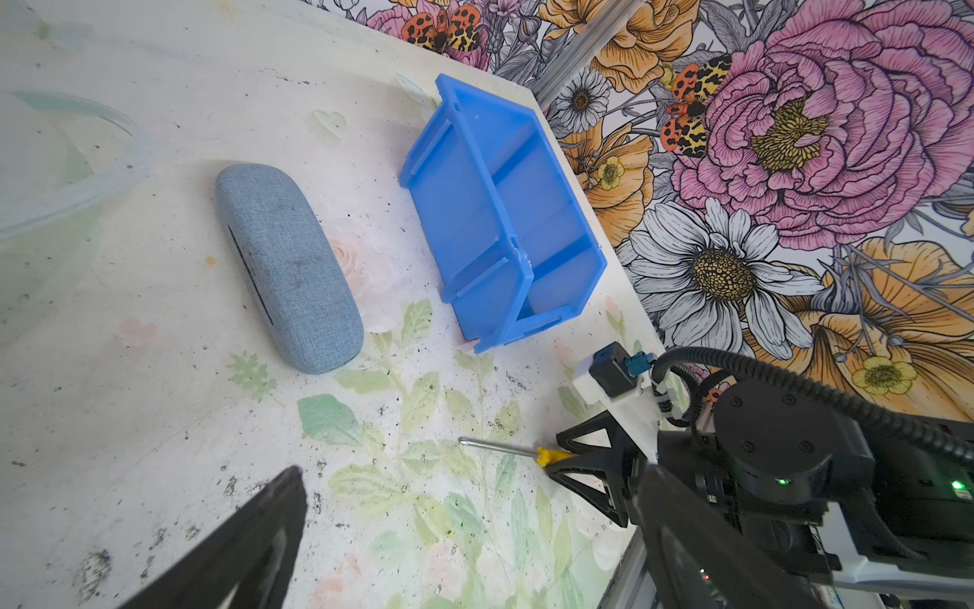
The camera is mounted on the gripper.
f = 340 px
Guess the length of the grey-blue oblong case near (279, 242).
Approximately 15.9 centimeters.
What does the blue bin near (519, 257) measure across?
I'd estimate 17.8 centimeters.
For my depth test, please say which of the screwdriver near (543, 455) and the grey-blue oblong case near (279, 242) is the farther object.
The screwdriver is more distant.
